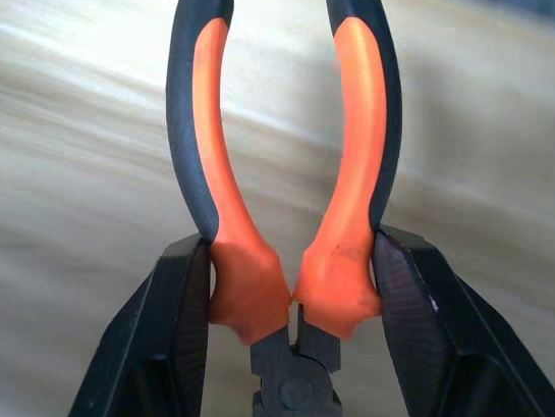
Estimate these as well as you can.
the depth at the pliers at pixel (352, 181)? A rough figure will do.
91 mm
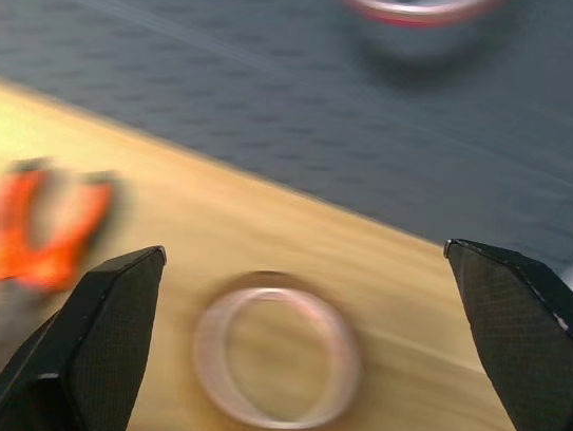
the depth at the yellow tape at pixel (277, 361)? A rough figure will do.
241 mm
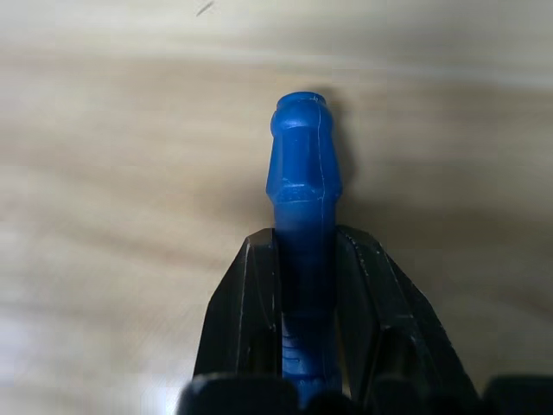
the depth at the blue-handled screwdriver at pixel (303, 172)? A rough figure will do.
91 mm
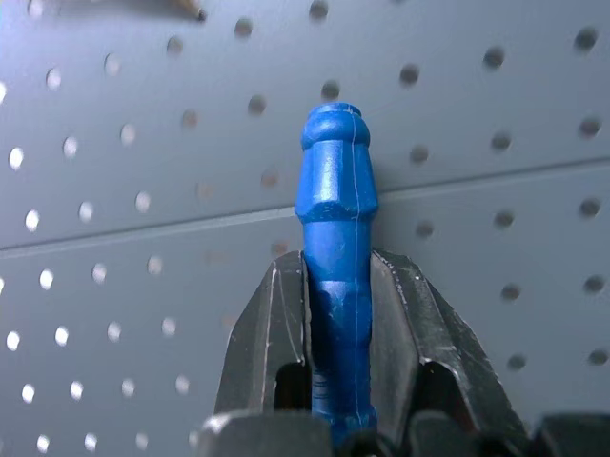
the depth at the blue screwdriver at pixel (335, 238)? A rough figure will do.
91 mm
